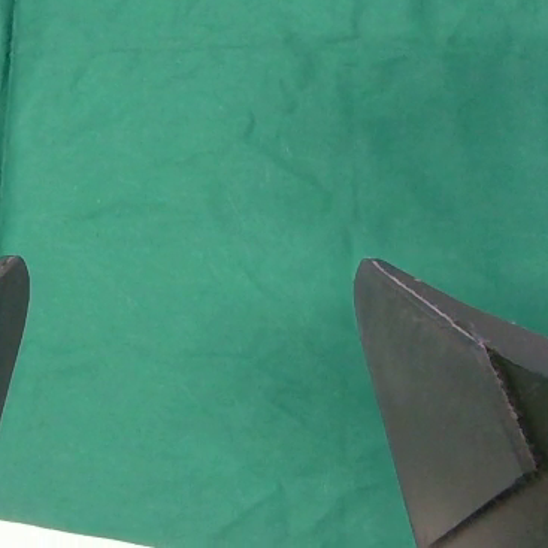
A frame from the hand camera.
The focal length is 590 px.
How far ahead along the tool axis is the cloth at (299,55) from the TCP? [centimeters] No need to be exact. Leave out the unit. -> 20
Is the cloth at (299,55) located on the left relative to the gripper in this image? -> No
